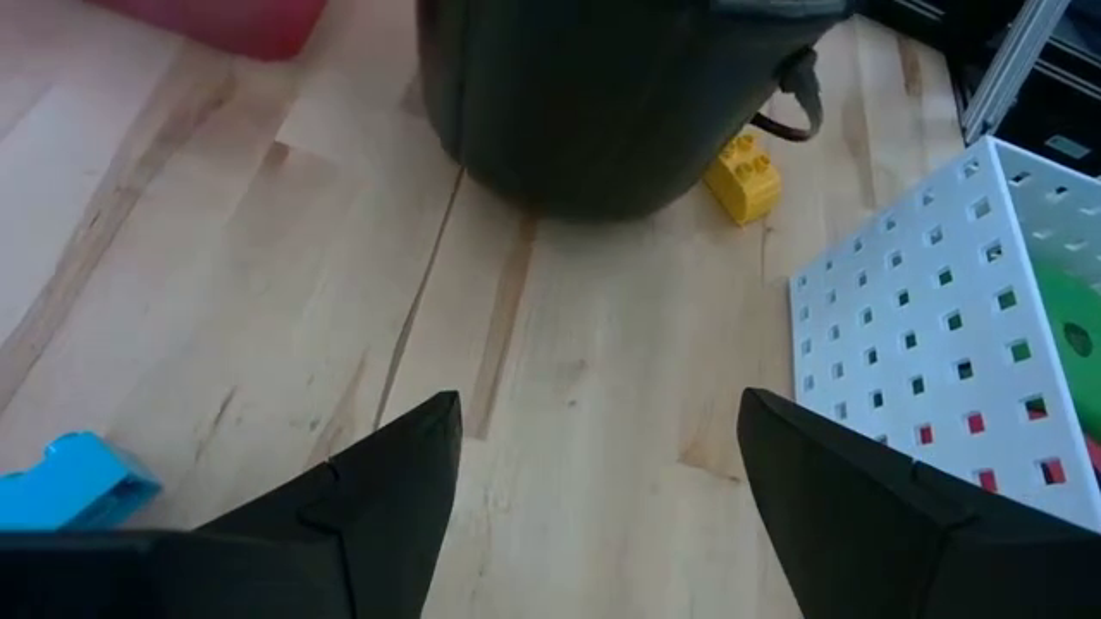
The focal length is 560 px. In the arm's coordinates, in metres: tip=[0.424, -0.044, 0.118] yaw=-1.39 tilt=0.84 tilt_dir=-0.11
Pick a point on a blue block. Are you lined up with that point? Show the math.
Blue block: pixel (90, 484)
Where the gripper would land if it went straight down: (482, 497)
Gap right in the image ≈ -0.120 m
Gap up in the image ≈ -0.006 m, ignoring height (the point only appears above the landing spot because of the viewpoint)
Image right, in the arm's axes = (cos(yaw), sin(yaw)) = (cos(-1.39), sin(-1.39)) = (0.180, -0.984)
Image up, in the arm's axes = (-sin(yaw), cos(yaw)) = (0.984, 0.180)
Move = gap right × image right + gap up × image up = -0.120 × (0.180, -0.984) + (-0.006) × (0.984, 0.180) = (-0.028, 0.117) m
Goal = tip + move = (0.424, -0.044) + (-0.028, 0.117) = (0.396, 0.073) m
Distance to move = √((-0.028)² + 0.117²) = 0.120 m
Lined up (within 0.02 m)? 0.120 ≥ 0.02, so no
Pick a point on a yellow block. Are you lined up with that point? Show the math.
Yellow block: pixel (740, 177)
Where the gripper would land if it went straight down: (482, 497)
Gap right in the image ≈ 0.135 m
Gap up in the image ≈ 0.178 m
Image right, in the arm's axes = (cos(yaw), sin(yaw)) = (cos(-1.39), sin(-1.39)) = (0.180, -0.984)
Image up, in the arm's axes = (-sin(yaw), cos(yaw)) = (0.984, 0.180)
Move = gap right × image right + gap up × image up = 0.135 × (0.180, -0.984) + 0.178 × (0.984, 0.180) = (0.199, -0.101) m
Goal = tip + move = (0.424, -0.044) + (0.199, -0.101) = (0.623, -0.145) m
Distance to move = √(0.199² + (-0.101)²) = 0.223 m
Lined up (within 0.02 m)? 0.223 ≥ 0.02, so no
